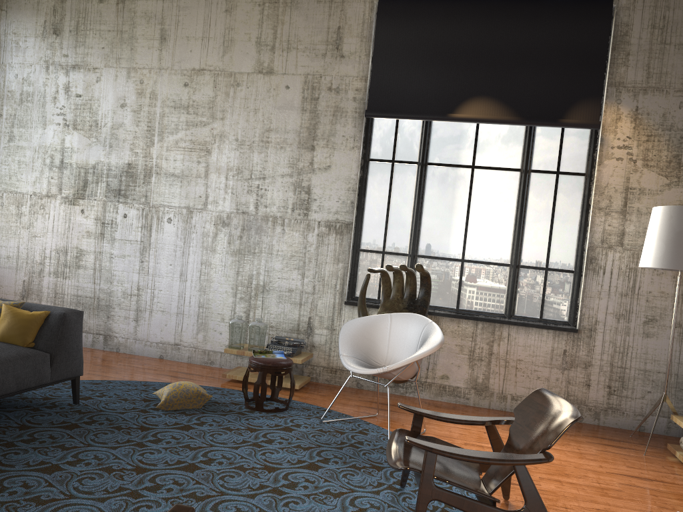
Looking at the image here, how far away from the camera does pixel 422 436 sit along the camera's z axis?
12.6 ft

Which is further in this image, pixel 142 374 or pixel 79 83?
pixel 79 83

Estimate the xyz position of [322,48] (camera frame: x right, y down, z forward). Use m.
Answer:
(-0.22, -2.59, 6.74)

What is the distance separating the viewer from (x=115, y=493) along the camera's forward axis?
11.2 feet

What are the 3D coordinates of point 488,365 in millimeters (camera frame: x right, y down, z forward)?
(1595, 983, 6412)

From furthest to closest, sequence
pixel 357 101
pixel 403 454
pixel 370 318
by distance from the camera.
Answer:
pixel 357 101, pixel 370 318, pixel 403 454

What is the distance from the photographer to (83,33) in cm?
739

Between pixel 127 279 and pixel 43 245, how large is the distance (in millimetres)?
1268

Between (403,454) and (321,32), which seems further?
(321,32)

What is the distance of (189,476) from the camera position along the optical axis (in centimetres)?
378

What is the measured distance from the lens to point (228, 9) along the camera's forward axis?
698 cm

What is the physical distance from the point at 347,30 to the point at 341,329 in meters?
3.49

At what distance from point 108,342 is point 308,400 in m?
2.97

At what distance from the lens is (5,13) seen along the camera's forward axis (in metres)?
7.63

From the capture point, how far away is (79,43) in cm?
741

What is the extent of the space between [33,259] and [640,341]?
23.8 feet

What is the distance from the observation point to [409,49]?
257 inches

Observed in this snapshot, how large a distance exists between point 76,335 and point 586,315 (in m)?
4.93

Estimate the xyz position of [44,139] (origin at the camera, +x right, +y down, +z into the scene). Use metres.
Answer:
(-3.79, -1.73, 7.54)

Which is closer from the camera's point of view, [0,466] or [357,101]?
[0,466]

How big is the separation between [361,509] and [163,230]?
473 cm

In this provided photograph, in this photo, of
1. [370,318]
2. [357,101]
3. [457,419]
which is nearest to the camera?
[457,419]

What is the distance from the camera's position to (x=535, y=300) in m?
6.40
